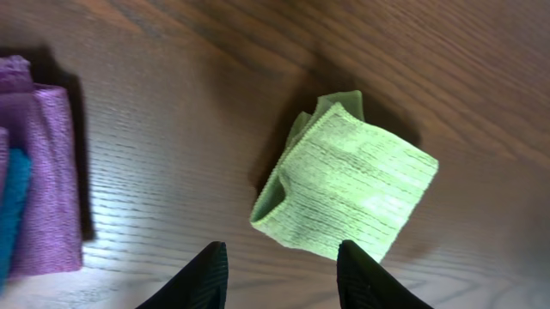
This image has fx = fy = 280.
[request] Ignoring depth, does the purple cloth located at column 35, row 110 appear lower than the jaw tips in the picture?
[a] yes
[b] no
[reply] b
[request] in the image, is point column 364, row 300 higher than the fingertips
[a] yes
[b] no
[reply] b
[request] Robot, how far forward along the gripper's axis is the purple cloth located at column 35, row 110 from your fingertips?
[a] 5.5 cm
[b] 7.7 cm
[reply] b
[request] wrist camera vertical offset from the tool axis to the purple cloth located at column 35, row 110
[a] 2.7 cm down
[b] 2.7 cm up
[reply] b
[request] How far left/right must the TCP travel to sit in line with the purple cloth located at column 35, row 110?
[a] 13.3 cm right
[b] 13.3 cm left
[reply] b
